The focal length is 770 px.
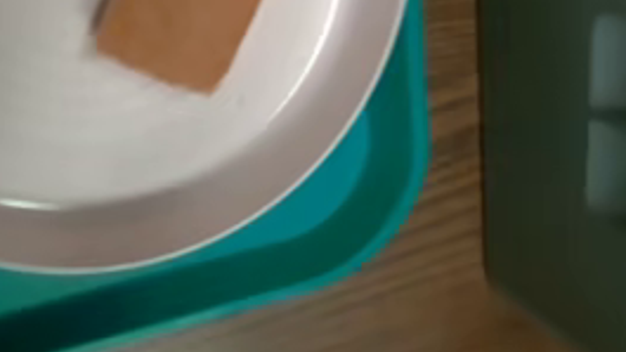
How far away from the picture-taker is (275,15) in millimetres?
236

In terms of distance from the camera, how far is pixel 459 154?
0.287m

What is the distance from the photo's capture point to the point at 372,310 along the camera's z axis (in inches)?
11.79

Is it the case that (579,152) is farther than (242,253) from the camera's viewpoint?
No

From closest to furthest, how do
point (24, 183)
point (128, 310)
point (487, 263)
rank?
1. point (24, 183)
2. point (128, 310)
3. point (487, 263)

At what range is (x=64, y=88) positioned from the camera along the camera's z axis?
222 millimetres

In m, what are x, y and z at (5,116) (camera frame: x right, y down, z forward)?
(-0.092, -0.018, 0.220)

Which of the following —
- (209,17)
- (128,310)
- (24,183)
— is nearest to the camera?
(209,17)

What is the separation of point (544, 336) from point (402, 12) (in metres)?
0.166

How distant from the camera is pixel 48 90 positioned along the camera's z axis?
0.725 ft

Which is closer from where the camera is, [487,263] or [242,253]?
[242,253]

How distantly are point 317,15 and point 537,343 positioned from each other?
176 mm

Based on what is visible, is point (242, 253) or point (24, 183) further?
point (242, 253)

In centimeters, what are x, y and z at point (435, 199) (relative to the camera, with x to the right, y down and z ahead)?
(4.4, 0.9, 29.1)

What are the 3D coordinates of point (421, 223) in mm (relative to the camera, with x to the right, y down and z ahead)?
(39, 17, 292)

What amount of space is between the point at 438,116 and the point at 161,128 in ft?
0.327

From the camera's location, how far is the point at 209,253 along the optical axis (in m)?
0.262

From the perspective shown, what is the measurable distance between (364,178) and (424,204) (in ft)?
0.103

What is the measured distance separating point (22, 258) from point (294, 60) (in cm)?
10.3

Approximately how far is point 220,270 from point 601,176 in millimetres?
122

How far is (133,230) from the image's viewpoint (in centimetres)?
23.8

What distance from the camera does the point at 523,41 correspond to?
0.250 m

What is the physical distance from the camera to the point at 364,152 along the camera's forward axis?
0.267 m
